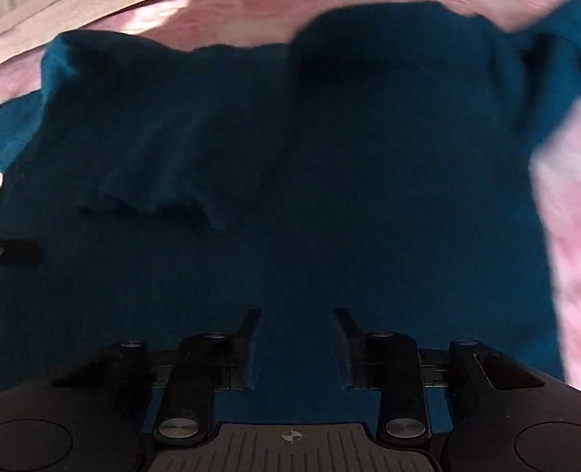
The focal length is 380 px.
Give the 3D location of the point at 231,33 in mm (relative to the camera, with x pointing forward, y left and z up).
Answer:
(411, 72, 242)

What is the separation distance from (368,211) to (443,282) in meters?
0.066

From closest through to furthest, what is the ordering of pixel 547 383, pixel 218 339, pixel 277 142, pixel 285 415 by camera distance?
pixel 547 383
pixel 218 339
pixel 285 415
pixel 277 142

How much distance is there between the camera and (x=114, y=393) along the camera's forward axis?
0.216 ft

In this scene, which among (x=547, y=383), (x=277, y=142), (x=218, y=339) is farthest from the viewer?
(x=277, y=142)

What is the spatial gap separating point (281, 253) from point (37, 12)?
0.612 m

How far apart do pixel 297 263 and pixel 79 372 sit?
17.1cm

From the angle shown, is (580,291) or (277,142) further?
(277,142)

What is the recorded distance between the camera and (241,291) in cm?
23.2

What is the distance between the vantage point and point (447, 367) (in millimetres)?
86

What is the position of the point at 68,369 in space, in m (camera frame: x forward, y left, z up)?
(0.073, 0.050, -0.030)

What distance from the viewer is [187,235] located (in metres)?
0.258

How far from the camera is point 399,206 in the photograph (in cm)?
23.9

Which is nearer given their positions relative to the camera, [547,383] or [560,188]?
[547,383]

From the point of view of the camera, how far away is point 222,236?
25.3 centimetres

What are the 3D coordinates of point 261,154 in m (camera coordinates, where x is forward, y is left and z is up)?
(0.274, 0.021, 0.059)

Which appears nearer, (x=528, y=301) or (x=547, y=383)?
(x=547, y=383)

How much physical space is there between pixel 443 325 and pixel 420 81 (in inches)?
7.79

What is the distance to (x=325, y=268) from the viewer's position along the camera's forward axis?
230 mm

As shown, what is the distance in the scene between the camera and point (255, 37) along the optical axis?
0.393 m

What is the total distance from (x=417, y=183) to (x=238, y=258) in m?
0.127

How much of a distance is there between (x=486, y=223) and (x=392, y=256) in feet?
0.220

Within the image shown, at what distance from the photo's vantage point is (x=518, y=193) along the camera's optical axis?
0.229 m
